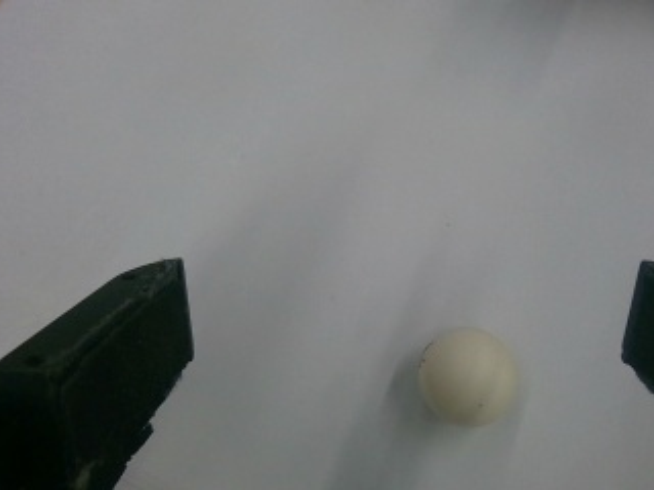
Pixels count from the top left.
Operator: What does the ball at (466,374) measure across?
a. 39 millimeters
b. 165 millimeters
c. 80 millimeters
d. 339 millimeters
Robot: a
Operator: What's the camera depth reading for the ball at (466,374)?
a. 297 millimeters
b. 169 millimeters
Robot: b
